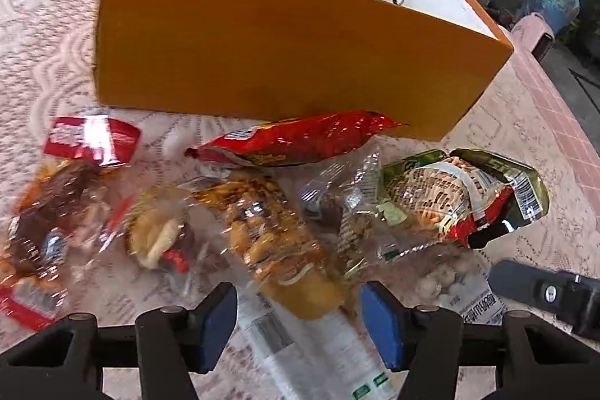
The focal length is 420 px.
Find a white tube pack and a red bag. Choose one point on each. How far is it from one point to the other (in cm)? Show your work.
White tube pack: pixel (317, 364), depth ~ 20.3 cm
Red bag: pixel (295, 146), depth ~ 22.1 cm
Difference across the image ~ 11.4 cm
Depth difference = 22.1 - 20.3 = 1.8 cm
Distance = sqrt(difference across the image**2 + depth difference**2) = sqrt(11.4**2 + 1.8**2) = 11.5 cm
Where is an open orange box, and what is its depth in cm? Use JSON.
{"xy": [286, 64], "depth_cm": 26.1}
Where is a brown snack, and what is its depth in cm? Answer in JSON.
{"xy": [45, 219], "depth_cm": 19.0}
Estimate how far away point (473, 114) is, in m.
0.42
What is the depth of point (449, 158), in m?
0.26
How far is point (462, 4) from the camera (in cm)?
33.3
